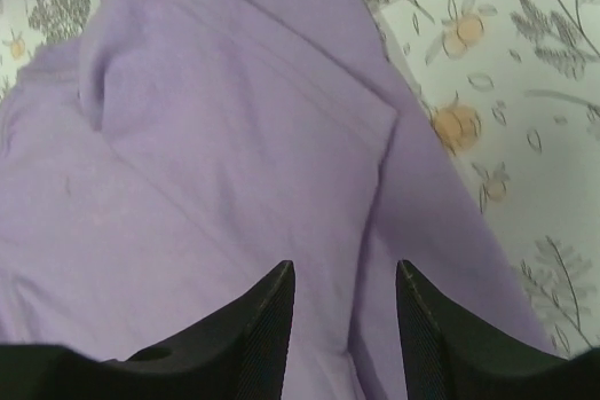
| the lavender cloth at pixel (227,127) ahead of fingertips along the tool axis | 90 millimeters. |
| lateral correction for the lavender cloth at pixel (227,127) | Left. |
